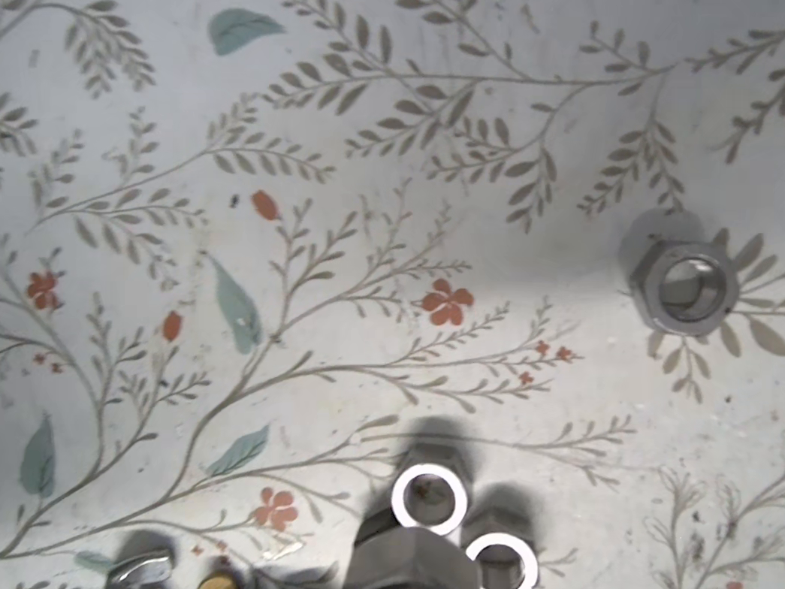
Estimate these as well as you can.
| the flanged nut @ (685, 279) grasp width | 2.8 centimeters |
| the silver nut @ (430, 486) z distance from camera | 16.8 centimeters |
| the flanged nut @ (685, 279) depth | 14.6 centimeters |
